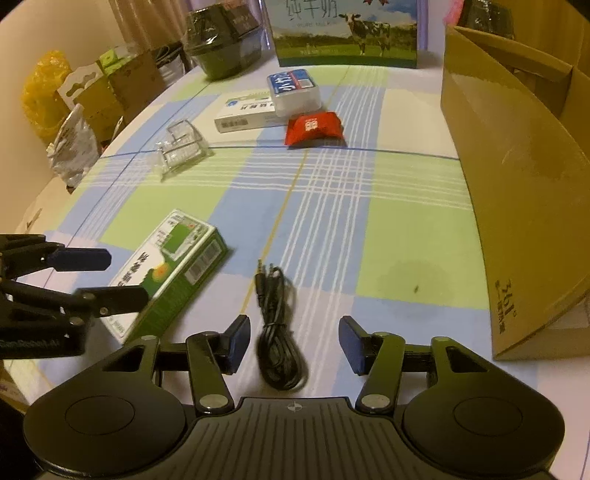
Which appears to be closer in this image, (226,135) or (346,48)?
(226,135)

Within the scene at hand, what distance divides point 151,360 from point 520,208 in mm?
192

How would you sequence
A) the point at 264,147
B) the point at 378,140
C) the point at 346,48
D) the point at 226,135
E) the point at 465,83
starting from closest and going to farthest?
the point at 465,83, the point at 378,140, the point at 264,147, the point at 226,135, the point at 346,48

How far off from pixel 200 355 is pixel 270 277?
4.53 inches

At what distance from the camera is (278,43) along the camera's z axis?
1.387ft

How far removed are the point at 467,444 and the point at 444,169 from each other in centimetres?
27.3

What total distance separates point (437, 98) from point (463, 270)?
0.979ft

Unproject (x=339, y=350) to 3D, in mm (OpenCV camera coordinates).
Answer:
(29, 61, 168)

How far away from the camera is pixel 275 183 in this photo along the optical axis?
0.887ft

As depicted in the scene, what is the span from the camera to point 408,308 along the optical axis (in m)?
0.176

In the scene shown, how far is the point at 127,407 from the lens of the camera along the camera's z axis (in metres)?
0.045

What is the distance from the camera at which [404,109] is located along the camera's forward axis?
1.041 feet

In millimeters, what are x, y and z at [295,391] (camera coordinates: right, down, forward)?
(0, 85, 157)

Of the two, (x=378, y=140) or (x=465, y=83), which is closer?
(x=465, y=83)

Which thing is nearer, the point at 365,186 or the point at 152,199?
the point at 365,186

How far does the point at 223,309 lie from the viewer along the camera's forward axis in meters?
0.198

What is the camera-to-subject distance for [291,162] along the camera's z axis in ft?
0.936

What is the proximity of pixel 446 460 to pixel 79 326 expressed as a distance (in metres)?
0.148

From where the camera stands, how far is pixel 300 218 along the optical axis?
238mm

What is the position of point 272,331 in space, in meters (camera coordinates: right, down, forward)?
(-0.014, 0.049, 0.172)

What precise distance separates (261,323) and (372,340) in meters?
0.100

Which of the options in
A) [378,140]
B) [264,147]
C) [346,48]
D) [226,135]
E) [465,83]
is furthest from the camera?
[346,48]

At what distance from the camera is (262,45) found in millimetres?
517
